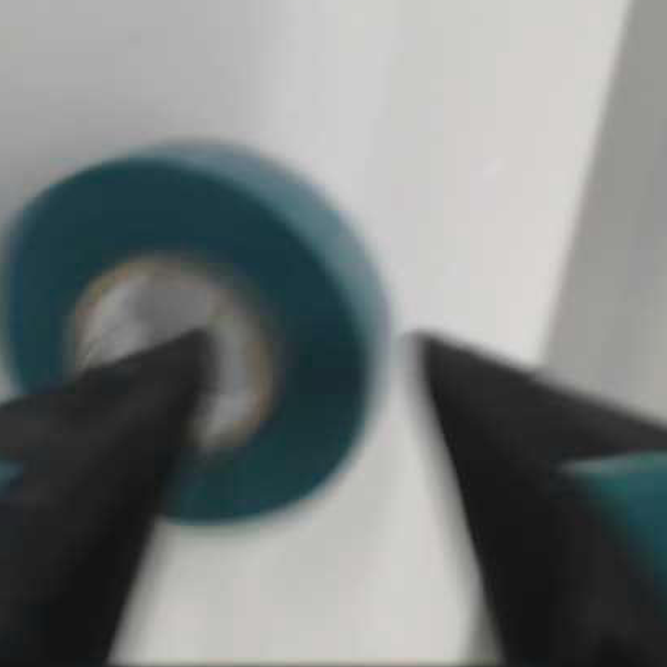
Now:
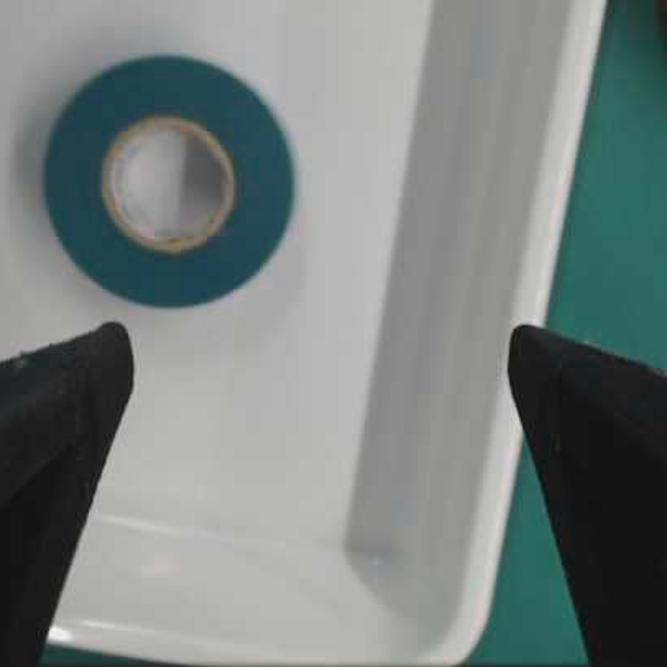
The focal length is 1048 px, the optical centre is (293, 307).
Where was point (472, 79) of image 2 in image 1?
[662, 187]
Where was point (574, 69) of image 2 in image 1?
out of view
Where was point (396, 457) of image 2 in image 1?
out of view
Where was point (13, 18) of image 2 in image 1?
out of view
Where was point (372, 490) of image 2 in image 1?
out of view
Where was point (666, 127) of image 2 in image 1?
out of view
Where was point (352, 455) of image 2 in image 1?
out of view
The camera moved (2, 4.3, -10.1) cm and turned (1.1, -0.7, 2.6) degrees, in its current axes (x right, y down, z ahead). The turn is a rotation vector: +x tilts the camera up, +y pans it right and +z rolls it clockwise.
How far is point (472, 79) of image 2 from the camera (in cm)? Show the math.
Match in image 1: (662, 187)
Lens distortion: small
Corrected for the turn = (662, 187) rotated by (-1.1, 0.7, -2.6) degrees = (670, 190)
Parallax in x = 670 - 472 = 198 px
Pixels from centre = 670 - 293 = 377 px
Depth = (focal length * move right - pixels from centre * move ahead) / parallax = (1048 * 2 - 377 * (-10.1)) / 198 = (2096 - (-3807.7)) / 198 = 5903.7 / 198 = 29.8 cm
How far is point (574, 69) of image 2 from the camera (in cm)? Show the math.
Match in image 1: out of view, so can't triangulate
Depth by eye ≈ 26.1 cm
